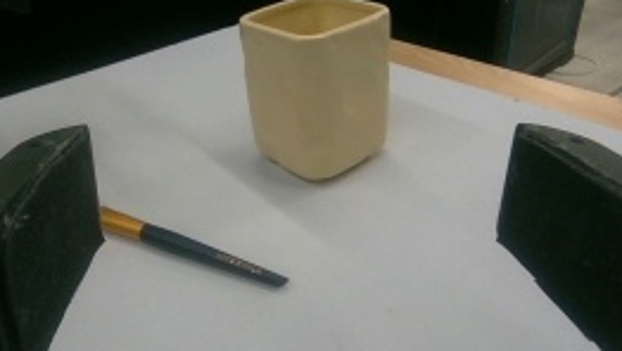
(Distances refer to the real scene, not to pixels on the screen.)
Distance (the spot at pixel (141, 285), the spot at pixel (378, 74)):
206 mm
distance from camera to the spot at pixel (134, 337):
263 mm
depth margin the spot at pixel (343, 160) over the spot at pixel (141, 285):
72 mm
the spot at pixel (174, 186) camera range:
382 mm
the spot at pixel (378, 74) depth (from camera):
357 mm
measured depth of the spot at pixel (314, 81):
325 mm
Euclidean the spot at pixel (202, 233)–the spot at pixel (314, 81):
121 mm
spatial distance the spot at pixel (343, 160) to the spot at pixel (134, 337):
182 mm
